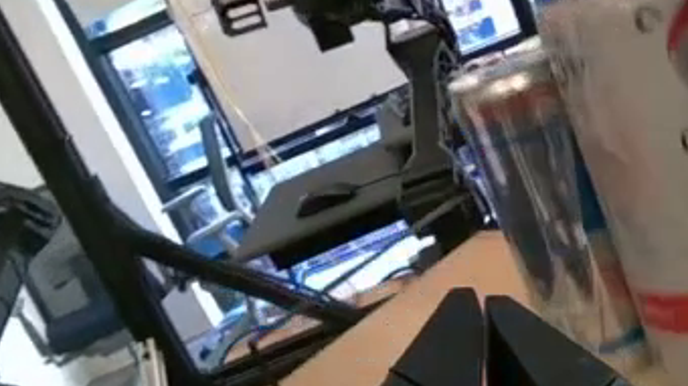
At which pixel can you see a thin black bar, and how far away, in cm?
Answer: 15,104, 73.0 cm
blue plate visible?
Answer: No
